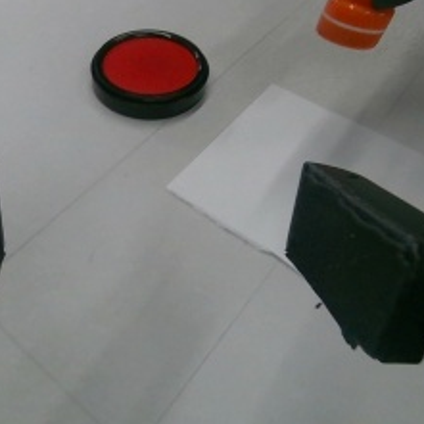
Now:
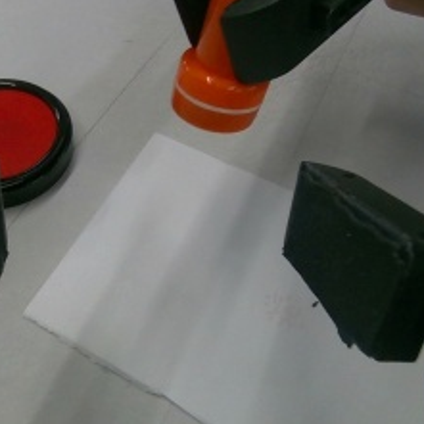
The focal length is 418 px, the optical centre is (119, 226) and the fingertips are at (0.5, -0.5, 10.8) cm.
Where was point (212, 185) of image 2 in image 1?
[316, 124]
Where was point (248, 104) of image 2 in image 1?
[377, 27]
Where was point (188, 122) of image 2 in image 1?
[329, 40]
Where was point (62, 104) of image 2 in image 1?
[202, 53]
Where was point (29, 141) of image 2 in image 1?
[175, 74]
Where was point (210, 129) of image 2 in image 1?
[345, 45]
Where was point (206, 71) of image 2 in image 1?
[349, 1]
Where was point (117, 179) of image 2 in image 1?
[239, 112]
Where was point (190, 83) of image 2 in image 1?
[336, 10]
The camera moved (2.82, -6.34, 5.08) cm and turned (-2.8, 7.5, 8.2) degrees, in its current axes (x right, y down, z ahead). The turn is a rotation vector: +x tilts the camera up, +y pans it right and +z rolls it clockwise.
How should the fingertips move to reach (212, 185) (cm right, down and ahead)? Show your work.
In image 1: (316, 124)
Lens distortion: small
Without the rotation = (316, 124) rotated by (2.8, -7.5, -8.2) degrees = (238, 85)
Parallax in y = 85 − 185 = -100 px
Pixels from centre = 85 − 226 = -141 px
Depth = (focal length × move down − pixels from centre × move ahead) ÷ parallax = (418 × (-6.34) − (-141) × 5.08) ÷ (-100) = (-2650.12 − (-716.28)) ÷ (-100) = -1933.84 ÷ (-100) = 19.3 cm
Right of the camera = (x − centre x) × depth ÷ focal length = (212 − 119) × 19.3 ÷ 418 = 4.3 cm
Down from the camera = (y − centre y) × depth ÷ focal length = (185 − 226) × 19.3 ÷ 418 = -1.9 cm
From the fingertips = (right, down, depth) − fingertips = (4.3, -1.9, 19.3) − (0.5, -0.5, 10.8) = (3.8, -1.4, 8.5) cm
Between the fingers? no
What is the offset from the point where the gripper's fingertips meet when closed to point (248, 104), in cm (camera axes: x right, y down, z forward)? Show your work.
In image 1: (377, 27)
Lens distortion: small
Without the rotation = (377, 27) rotated by (2.8, -7.5, -8.2) degrees = (282, -15)
Parallax in y = -15 − 104 = -119 px
Pixels from centre = -15 − 226 = -241 px
Depth = (focal length × move down − pixels from centre × move ahead) ÷ parallax = (418 × (-6.34) − (-241) × 5.08) ÷ (-119) = (-2650.12 − (-1224.28)) ÷ (-119) = -1425.84 ÷ (-119) = 12.0 cm
Right of the camera = (x − centre x) × depth ÷ focal length = (248 − 119) × 12.0 ÷ 418 = 3.7 cm
Down from the camera = (y − centre y) × depth ÷ focal length = (104 − 226) × 12.0 ÷ 418 = -3.5 cm
From the fingertips = (right, down, depth) − fingertips = (3.7, -3.5, 12.0) − (0.5, -0.5, 10.8) = (3.2, -3.0, 1.2) cm
Between the fingers? no
